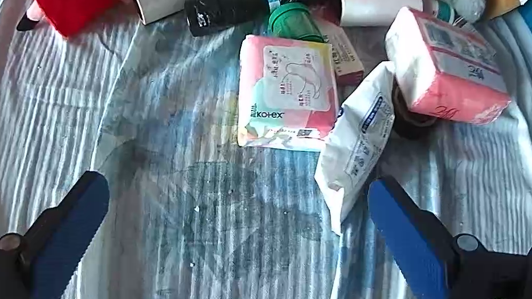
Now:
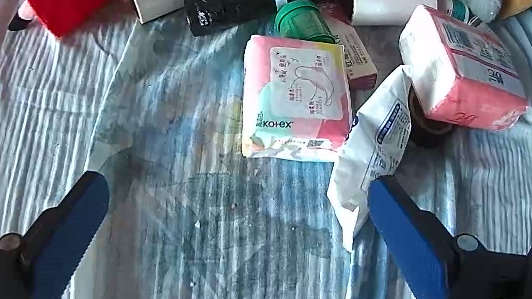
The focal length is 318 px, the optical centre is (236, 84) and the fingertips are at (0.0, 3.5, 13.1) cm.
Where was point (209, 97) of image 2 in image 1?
[208, 92]
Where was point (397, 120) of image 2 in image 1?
[380, 112]
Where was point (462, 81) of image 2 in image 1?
[442, 76]
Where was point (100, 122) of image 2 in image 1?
[106, 115]
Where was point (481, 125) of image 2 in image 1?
[464, 119]
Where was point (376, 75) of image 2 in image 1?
[362, 71]
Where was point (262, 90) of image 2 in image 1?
[255, 84]
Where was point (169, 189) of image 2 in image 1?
[170, 177]
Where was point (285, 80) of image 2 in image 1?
[277, 75]
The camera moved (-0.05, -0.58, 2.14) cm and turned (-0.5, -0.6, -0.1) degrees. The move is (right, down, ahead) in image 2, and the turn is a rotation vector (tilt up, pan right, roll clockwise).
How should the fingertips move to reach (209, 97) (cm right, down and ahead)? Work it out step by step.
Match in image 1: (208, 92)
Lens distortion: small
Corrected for the turn = (208, 92) rotated by (0.5, 0.6, 0.1) degrees = (211, 89)
Disparity in y = 89 − 97 = -8 px, too small to triangulate
Depth ≈ 25.5 cm
Right of the camera = (x − centre x) × depth ÷ focal length = (209 − 236) × 25.5 ÷ 318 = -2.2 cm
Down from the camera = (y − centre y) × depth ÷ focal length = (97 − 84) × 25.5 ÷ 318 = 1.0 cm
From the fingertips = (right, down, depth) − fingertips = (-2.2, 1.0, 25.5) − (0.0, 3.5, 13.1) = (-2.2, -2.5, 12.4) cm
If I closed now, would that point be between the fingertips? no
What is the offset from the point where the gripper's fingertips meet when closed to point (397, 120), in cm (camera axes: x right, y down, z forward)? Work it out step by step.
Match in image 1: (380, 112)
Lens distortion: too large to triangulate
Depth ≈ 19.1 cm
Right of the camera ≈ 10.7 cm
Down from the camera ≈ 2.4 cm
From the fingertips = (right, down, depth) − fingertips = (10.7, 2.4, 19.1) − (0.0, 3.5, 13.1) = (10.7, -1.1, 6.0) cm
If I closed now, would that point be between the fingertips? no
